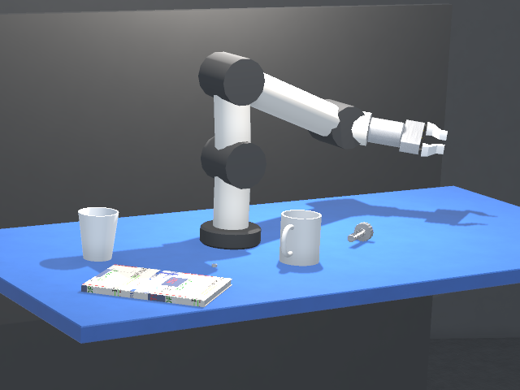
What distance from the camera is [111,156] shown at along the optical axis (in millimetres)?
3570

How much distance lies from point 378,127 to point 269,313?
0.759m

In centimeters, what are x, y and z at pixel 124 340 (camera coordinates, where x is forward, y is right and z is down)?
(368.2, -29.8, 32.2)

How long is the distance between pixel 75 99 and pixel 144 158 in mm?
215

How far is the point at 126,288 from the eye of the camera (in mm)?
2956

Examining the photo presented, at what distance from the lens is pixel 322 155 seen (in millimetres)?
3866

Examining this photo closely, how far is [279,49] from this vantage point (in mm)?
3741

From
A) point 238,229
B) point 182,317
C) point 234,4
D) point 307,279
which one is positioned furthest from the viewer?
point 234,4

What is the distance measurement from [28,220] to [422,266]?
841mm

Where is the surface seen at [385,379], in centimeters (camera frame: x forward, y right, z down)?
(410.6, 30.9, 45.3)

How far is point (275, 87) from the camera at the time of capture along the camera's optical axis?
3354mm

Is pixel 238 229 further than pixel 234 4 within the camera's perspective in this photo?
No

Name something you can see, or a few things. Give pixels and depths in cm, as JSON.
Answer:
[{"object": "book", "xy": [158, 285], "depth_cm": 298.1}, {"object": "bolt", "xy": [361, 232], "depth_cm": 339.7}]

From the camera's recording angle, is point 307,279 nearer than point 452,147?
Yes

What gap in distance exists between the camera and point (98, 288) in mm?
2955

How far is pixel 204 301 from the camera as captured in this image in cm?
290.0

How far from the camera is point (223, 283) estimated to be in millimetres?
3016

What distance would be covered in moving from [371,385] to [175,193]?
2.541ft
